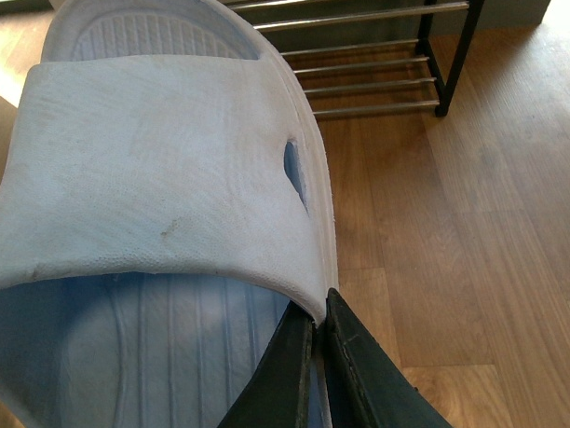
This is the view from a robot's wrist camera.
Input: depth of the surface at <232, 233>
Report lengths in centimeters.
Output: 7.5 centimetres
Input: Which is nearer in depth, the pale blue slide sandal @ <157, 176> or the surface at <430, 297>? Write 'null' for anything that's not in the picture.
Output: the pale blue slide sandal @ <157, 176>
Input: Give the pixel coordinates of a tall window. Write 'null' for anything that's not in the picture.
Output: null
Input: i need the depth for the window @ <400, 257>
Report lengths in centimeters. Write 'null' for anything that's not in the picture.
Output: null
